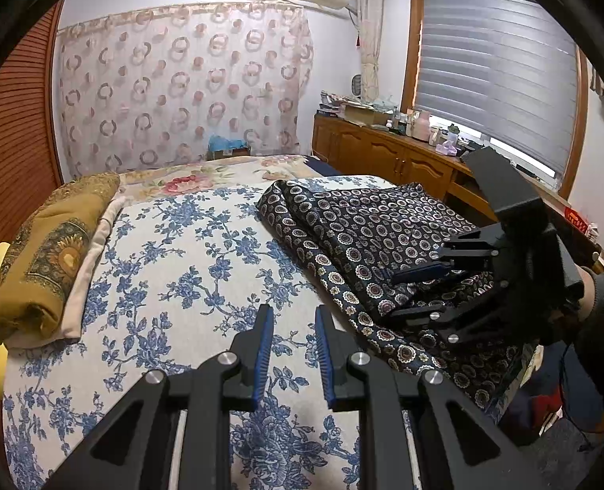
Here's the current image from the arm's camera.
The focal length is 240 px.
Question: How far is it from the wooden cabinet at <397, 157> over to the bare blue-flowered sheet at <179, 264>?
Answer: 1614 millimeters

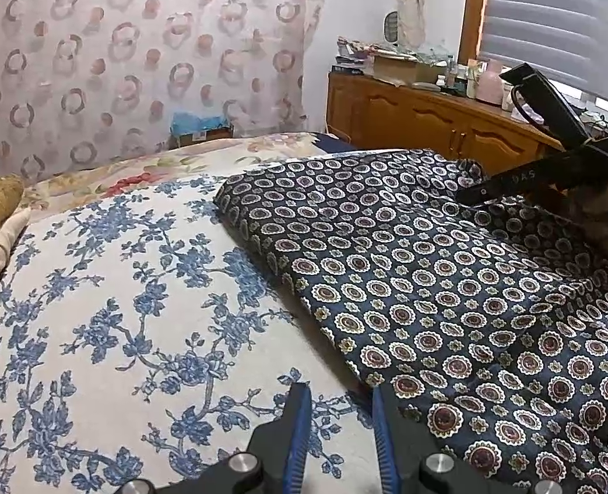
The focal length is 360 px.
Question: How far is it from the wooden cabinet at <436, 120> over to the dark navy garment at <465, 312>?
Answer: 1591 millimeters

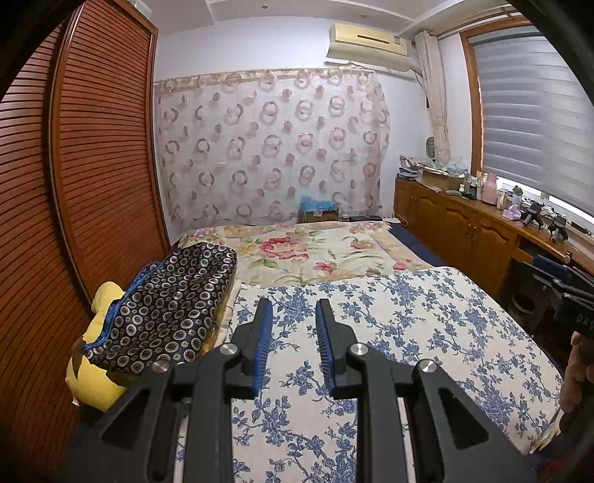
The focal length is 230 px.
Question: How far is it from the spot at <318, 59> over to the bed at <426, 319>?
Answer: 2283 millimeters

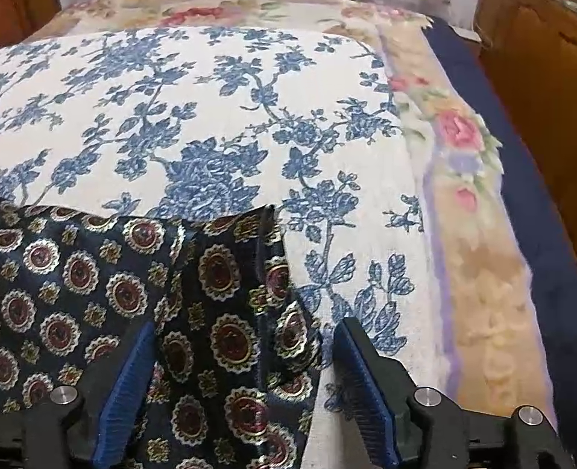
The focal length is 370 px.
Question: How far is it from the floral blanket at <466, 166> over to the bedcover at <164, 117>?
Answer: 571 millimeters

